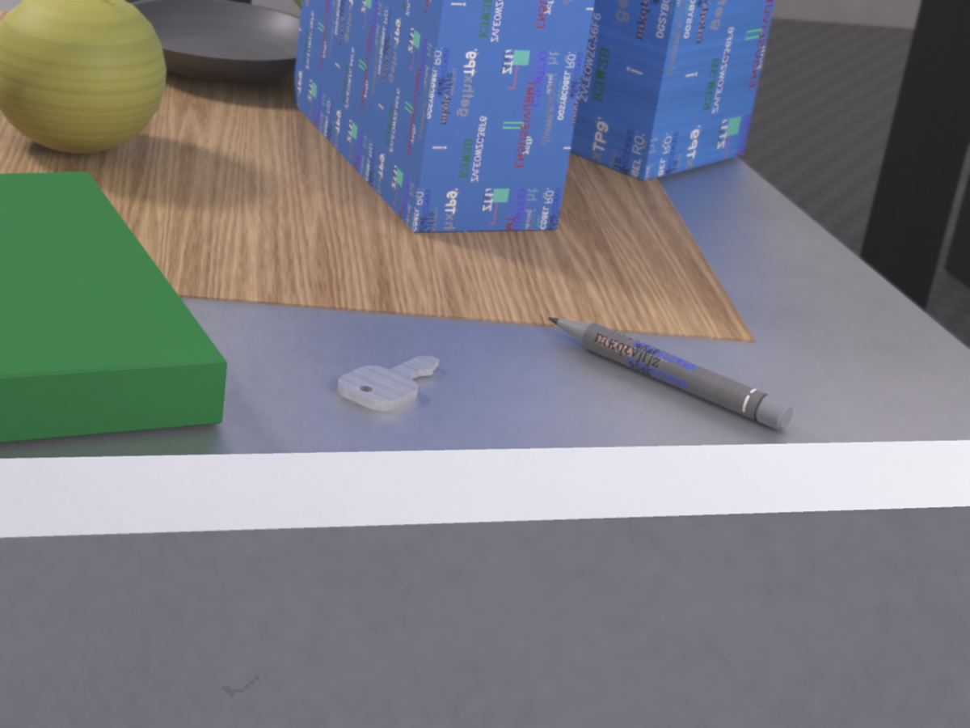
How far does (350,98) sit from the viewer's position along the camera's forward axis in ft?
2.370

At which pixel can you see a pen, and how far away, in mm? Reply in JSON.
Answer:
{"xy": [680, 373], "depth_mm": 570}

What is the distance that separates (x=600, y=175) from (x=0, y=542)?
561 millimetres

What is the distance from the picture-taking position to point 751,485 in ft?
0.851

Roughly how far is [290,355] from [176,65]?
0.271 meters

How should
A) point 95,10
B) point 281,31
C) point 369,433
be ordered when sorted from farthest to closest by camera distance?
point 281,31, point 95,10, point 369,433

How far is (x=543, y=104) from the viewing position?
66.4 centimetres

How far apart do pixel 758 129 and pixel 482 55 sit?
2.950 meters

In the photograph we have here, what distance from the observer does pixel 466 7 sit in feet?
2.081

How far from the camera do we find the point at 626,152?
2.497 ft

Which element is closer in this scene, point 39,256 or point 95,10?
point 39,256

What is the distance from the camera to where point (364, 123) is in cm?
70.8

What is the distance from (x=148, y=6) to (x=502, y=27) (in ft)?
0.862

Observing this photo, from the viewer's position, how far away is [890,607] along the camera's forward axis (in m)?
0.267

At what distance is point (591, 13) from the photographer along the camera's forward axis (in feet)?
2.148

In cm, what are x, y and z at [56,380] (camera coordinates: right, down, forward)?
(-11.5, 0.4, 48.0)

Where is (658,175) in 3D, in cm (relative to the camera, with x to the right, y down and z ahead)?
(7.4, -8.1, 76.6)

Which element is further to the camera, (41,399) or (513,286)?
(513,286)
